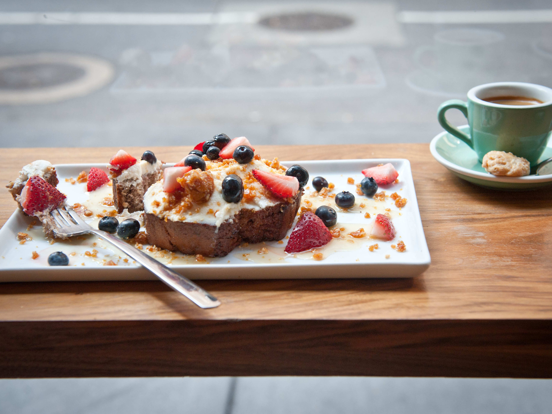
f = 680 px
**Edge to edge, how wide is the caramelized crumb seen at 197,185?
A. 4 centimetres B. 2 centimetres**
B

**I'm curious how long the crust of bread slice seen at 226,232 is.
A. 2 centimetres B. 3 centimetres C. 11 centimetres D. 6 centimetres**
C

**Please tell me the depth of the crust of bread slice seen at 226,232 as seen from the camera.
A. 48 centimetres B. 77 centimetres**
A

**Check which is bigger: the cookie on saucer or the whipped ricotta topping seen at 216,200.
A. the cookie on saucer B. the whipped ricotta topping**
B

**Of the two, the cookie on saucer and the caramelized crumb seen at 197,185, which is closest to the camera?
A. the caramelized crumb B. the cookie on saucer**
A

